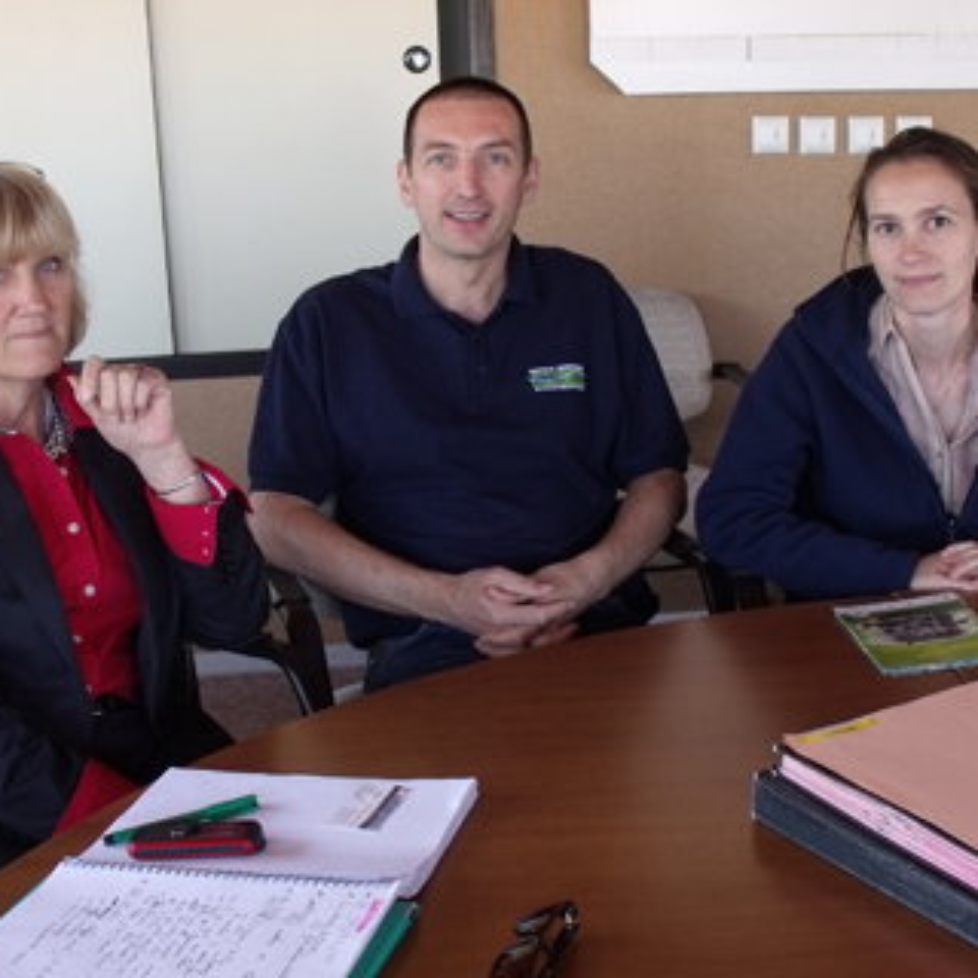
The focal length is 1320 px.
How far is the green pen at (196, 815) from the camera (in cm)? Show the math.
Edge pixels: (102, 840), (258, 801)
Real size across the view ≈ 13.5 cm
Size in the image = √((258 − 102)² + (840 − 801)²) = 161 px
Depth = focal length × real size / size in the image = 1320 × 13.5 / 161 = 110.7 cm
